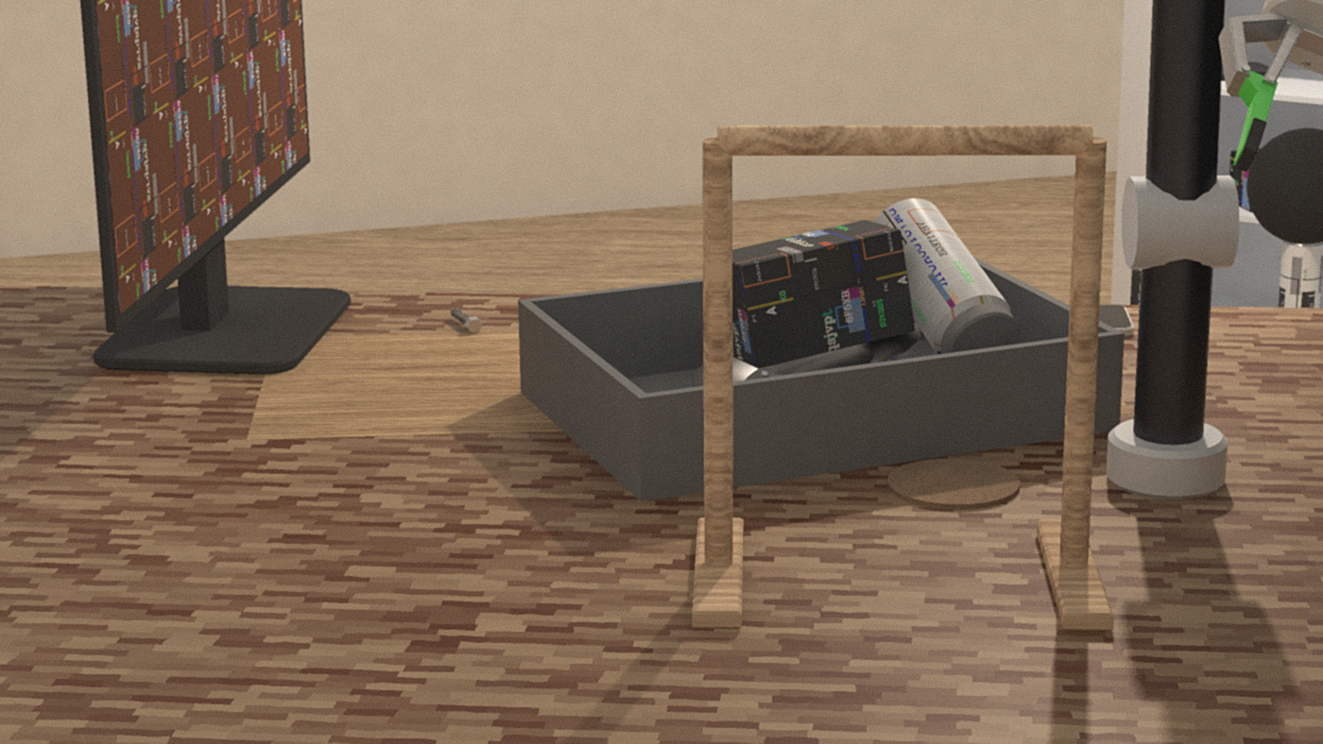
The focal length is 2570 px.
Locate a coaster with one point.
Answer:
[953,483]

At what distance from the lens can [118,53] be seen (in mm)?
1861

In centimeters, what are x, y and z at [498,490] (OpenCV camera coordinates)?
(-11.4, 8.3, 179.6)

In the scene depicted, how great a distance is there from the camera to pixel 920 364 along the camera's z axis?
1823 mm

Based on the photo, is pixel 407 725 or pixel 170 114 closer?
pixel 407 725

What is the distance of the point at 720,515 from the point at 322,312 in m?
0.669

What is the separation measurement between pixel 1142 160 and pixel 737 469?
1.605 metres

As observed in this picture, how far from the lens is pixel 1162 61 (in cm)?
170.1

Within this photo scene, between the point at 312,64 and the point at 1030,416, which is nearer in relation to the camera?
the point at 1030,416

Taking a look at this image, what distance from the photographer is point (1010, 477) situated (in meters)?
1.799

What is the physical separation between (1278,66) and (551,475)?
0.622 meters

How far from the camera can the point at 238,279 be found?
16.205ft

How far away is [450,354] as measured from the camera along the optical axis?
2.098 meters

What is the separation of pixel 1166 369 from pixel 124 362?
0.834 m

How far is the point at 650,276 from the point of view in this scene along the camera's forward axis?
4930mm

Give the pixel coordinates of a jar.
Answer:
(948,283)

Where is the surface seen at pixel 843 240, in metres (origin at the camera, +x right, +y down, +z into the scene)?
(0.135, -0.098, 1.909)

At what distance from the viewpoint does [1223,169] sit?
11.527 feet

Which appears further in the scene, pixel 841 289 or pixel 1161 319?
pixel 841 289
